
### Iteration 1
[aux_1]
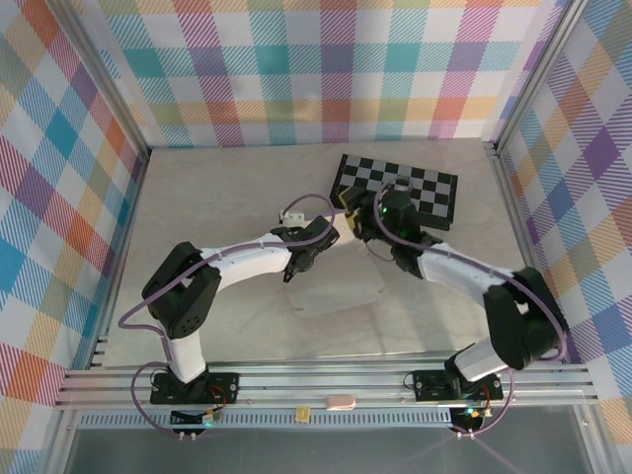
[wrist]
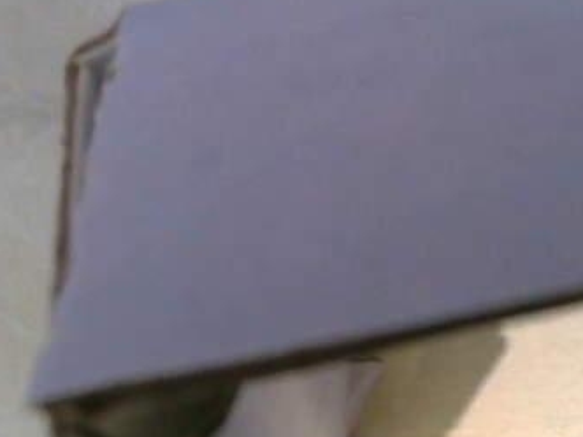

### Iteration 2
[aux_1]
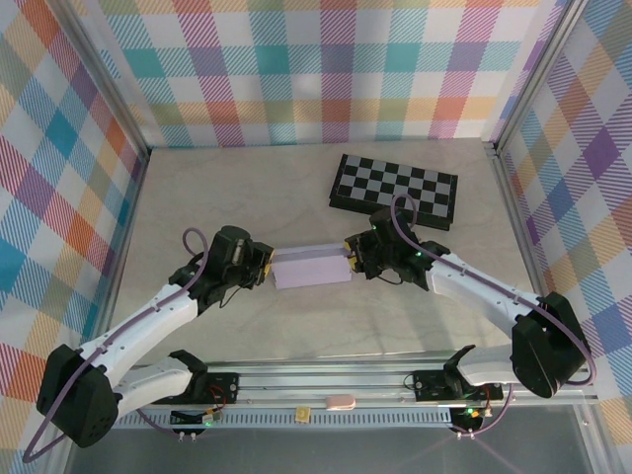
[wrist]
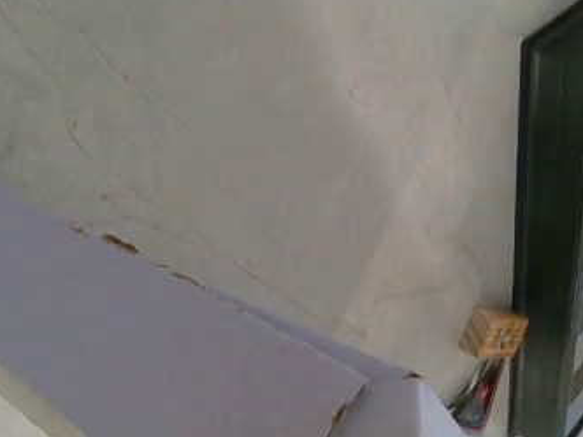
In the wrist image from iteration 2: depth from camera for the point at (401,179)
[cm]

Approximately 31.7 centimetres.

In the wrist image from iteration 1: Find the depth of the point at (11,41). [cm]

Approximately 20.3 centimetres.

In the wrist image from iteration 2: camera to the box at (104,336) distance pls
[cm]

Approximately 12.5 centimetres.

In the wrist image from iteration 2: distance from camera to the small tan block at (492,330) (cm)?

Approximately 41.9 centimetres.

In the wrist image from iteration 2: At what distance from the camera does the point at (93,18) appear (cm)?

Approximately 18.7 centimetres.

